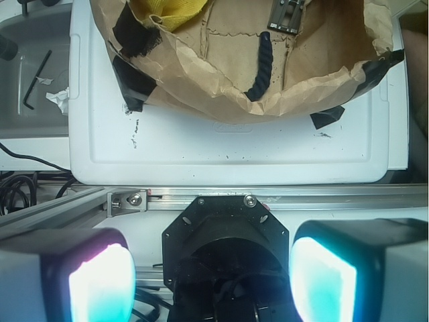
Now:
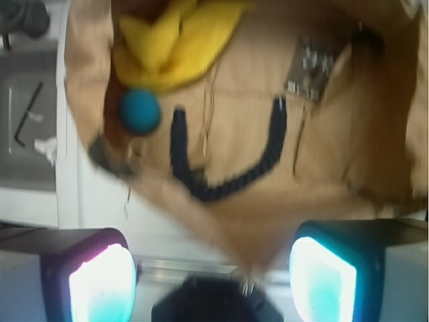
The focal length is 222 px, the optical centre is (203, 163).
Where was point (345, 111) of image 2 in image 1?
[321, 42]
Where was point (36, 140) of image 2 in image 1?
[47, 93]
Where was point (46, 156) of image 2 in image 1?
[57, 105]
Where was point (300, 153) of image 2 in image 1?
[286, 79]
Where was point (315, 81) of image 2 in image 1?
[292, 19]
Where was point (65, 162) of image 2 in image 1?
[77, 104]
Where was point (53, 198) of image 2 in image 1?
[65, 139]
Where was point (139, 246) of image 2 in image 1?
[146, 176]
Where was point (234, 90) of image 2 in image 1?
[226, 33]
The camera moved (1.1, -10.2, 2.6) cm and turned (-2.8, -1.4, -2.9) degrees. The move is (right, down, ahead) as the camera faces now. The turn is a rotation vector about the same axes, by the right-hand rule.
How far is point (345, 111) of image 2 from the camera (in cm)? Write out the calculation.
Same point in image 1: (321, 42)
Lens distortion: too large to triangulate
Estimated depth ≈ 23.0 cm
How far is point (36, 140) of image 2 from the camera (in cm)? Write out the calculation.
Same point in image 1: (47, 93)
Lens distortion: too large to triangulate
Estimated depth ≈ 29.3 cm
